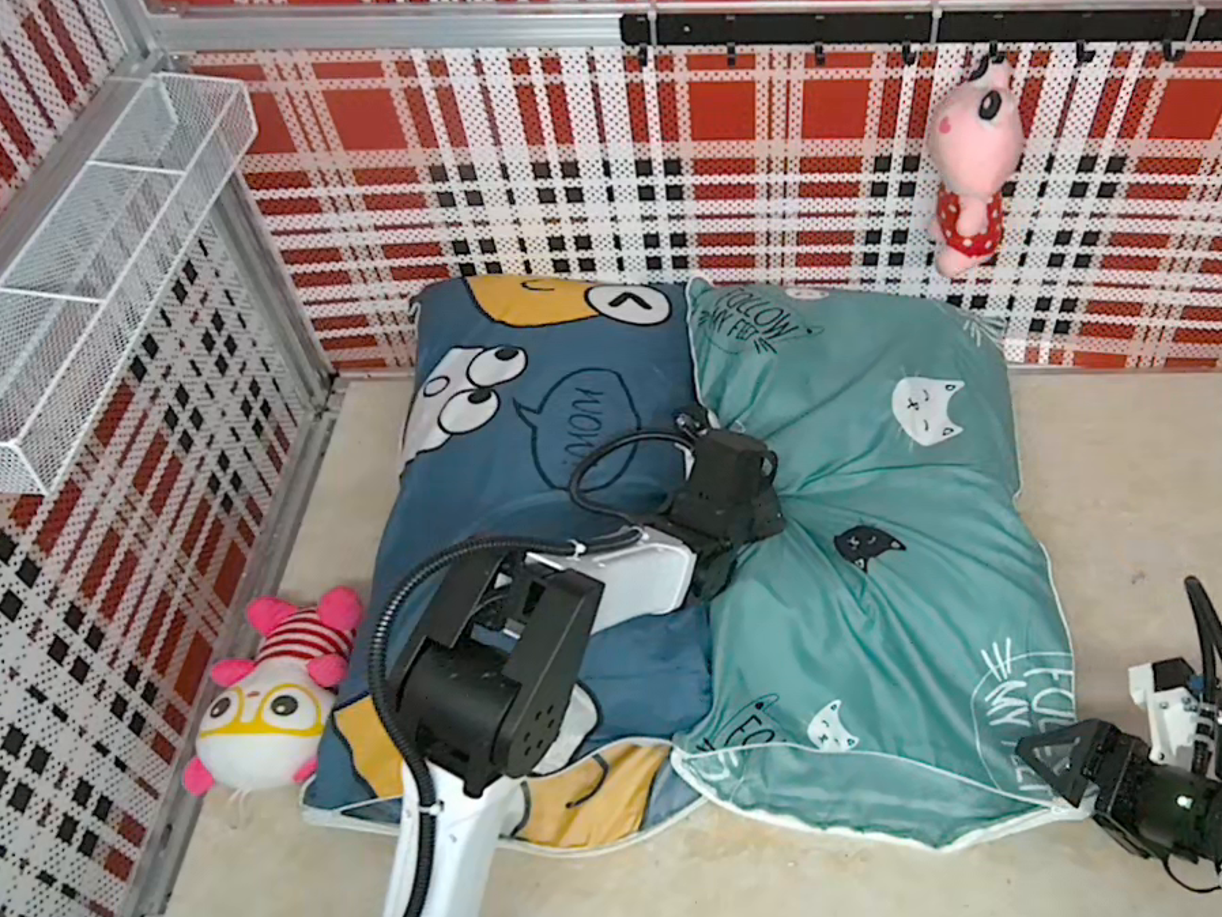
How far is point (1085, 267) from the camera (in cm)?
118.0
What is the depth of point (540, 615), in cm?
59.3
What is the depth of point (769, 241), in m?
1.154
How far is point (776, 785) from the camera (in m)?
0.905
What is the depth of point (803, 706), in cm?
91.4
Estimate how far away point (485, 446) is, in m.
0.976
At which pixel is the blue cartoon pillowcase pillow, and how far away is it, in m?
(536, 407), 0.997 m
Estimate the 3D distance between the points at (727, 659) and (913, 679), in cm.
16.8
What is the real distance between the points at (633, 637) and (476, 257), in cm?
53.7
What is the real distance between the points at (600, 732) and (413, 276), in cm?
61.8
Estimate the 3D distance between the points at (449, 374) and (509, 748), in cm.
56.7
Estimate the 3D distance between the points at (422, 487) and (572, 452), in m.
0.147
